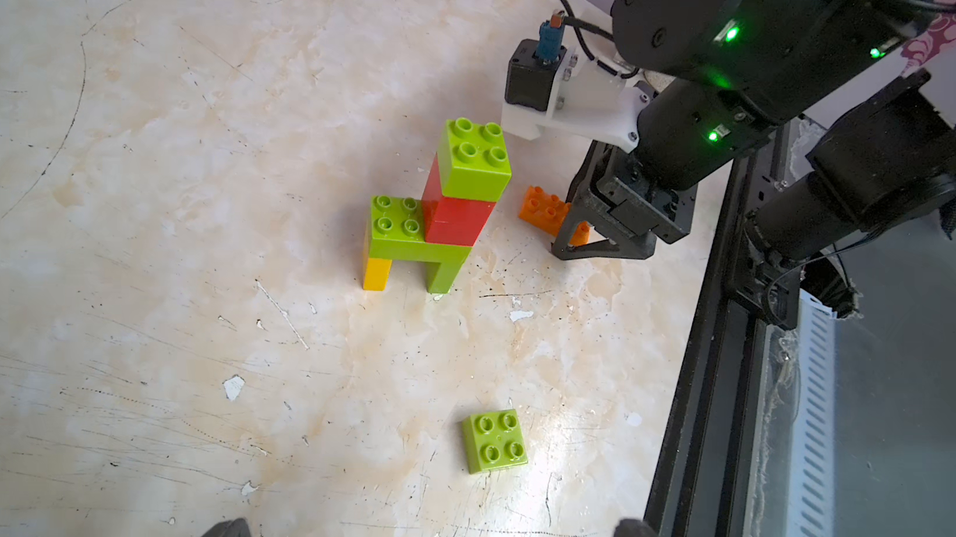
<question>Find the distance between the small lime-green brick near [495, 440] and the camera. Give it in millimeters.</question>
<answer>Around 236mm.</answer>
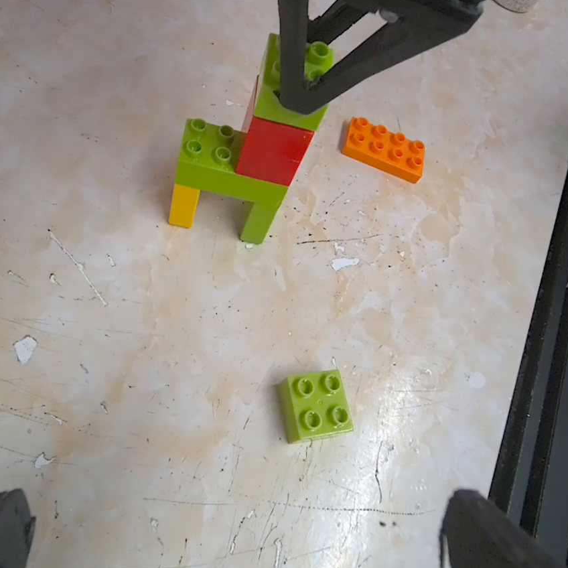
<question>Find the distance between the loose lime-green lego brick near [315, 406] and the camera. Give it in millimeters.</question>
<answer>Around 241mm.</answer>
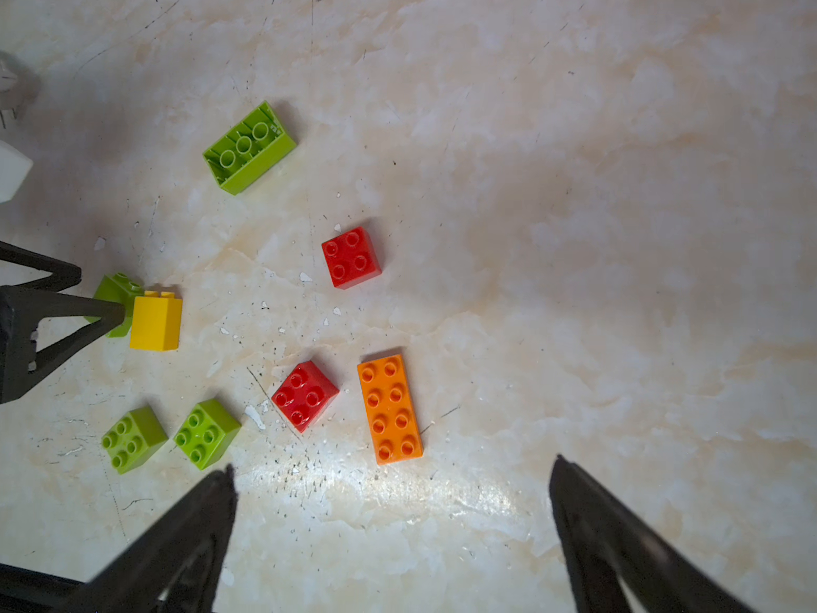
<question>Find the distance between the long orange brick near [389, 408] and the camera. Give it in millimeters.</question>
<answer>Around 240mm.</answer>
